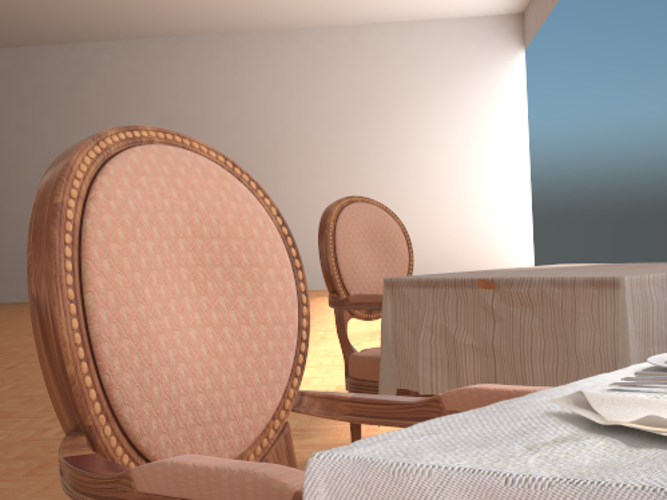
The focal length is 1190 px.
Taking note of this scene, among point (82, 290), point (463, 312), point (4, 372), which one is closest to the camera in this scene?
point (82, 290)

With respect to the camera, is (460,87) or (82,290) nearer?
(82,290)

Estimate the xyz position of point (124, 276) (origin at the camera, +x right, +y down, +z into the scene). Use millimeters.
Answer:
(-208, 26, 1171)

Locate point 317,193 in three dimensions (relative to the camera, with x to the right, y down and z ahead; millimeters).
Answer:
(-251, -866, 18103)

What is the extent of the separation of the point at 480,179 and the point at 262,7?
14.0 ft

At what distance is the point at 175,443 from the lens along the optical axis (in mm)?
1216

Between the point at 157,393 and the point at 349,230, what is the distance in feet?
8.78

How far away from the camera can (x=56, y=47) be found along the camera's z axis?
60.0ft

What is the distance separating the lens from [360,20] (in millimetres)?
17747

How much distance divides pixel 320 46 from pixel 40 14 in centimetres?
436

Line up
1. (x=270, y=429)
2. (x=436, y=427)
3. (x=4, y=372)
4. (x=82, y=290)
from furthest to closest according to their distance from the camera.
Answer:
(x=4, y=372)
(x=270, y=429)
(x=82, y=290)
(x=436, y=427)

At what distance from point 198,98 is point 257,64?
1.04m

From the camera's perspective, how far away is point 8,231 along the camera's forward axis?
18.4 meters

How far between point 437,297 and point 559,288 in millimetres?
394

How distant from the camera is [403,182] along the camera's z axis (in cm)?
1804

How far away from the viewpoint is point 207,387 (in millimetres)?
1252

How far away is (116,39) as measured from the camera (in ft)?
59.5

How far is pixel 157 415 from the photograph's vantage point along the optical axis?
119cm

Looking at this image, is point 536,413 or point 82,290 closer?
point 536,413

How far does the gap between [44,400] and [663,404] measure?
5809mm

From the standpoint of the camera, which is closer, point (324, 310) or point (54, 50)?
point (324, 310)

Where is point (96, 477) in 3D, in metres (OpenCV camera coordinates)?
(-0.20, 0.19, 1.00)

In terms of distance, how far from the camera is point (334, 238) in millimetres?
3809
